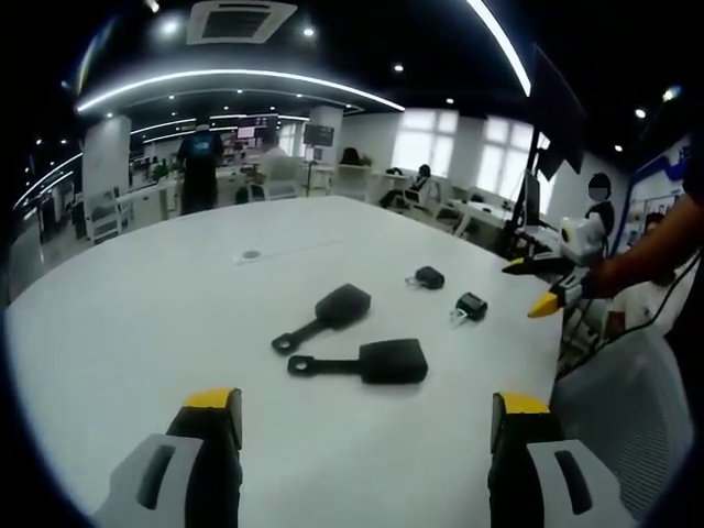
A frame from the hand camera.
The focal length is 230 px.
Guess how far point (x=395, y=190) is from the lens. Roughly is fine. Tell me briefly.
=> The depth of point (x=395, y=190) is 3.9 m.
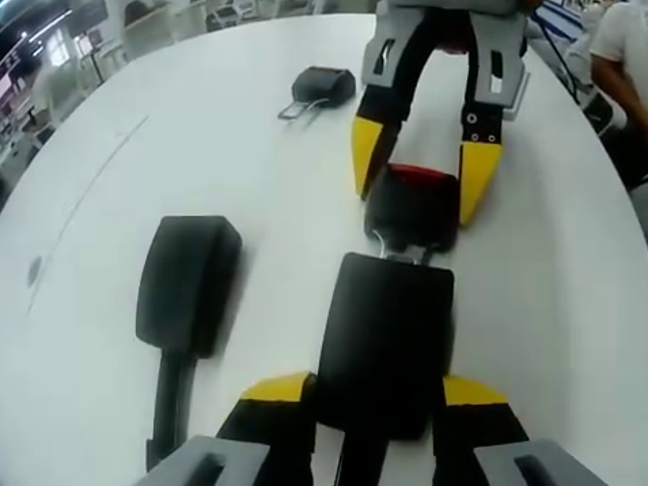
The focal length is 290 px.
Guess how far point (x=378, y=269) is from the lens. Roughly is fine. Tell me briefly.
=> The depth of point (x=378, y=269) is 0.1 m.
